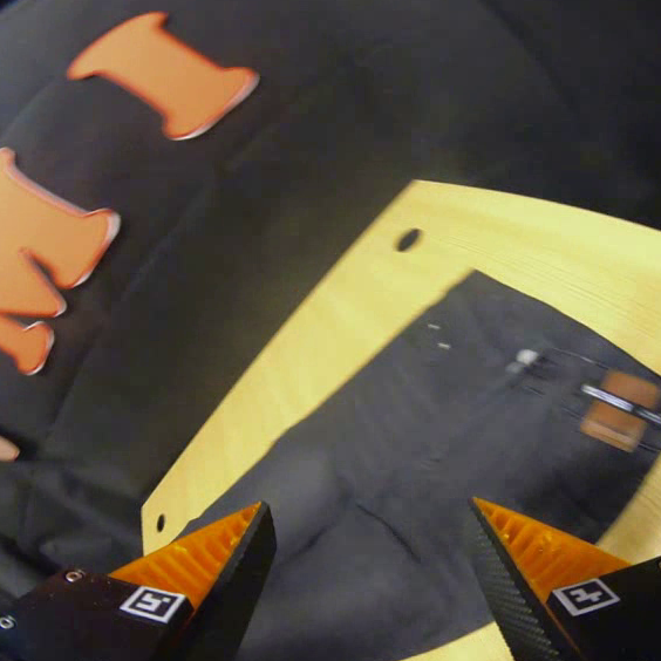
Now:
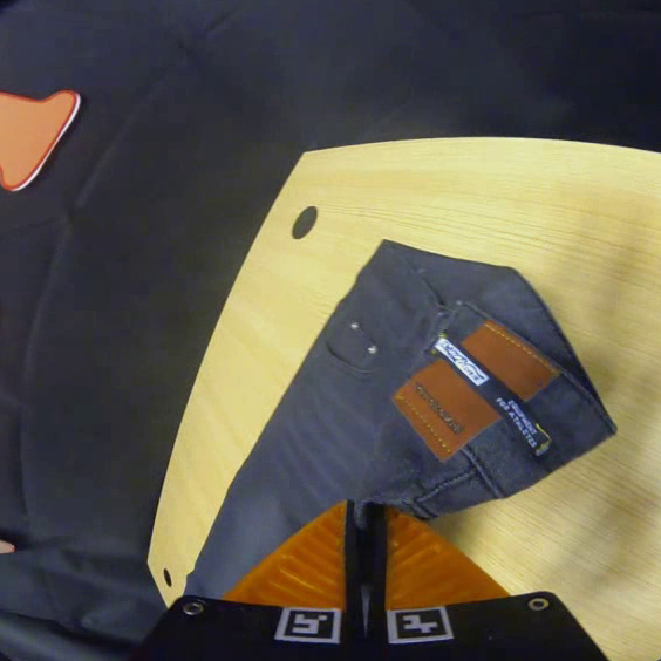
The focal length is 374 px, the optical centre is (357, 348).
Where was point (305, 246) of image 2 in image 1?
[402, 258]
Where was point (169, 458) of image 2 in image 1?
[211, 412]
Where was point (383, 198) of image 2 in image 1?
[480, 236]
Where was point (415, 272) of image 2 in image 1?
[494, 298]
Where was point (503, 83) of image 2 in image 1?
[604, 160]
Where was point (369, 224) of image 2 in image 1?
[464, 254]
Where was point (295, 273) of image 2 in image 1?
[389, 278]
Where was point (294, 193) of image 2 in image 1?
[402, 213]
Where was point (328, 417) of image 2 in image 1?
[393, 395]
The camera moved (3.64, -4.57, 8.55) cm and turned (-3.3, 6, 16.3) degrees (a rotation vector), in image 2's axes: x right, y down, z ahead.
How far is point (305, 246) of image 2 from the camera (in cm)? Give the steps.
Same point in image 1: (402, 258)
Lens distortion: too large to triangulate
Estimated depth ≈ 48.8 cm
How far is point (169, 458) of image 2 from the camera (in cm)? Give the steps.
Same point in image 1: (211, 412)
Lens distortion: too large to triangulate
Estimated depth ≈ 71.3 cm
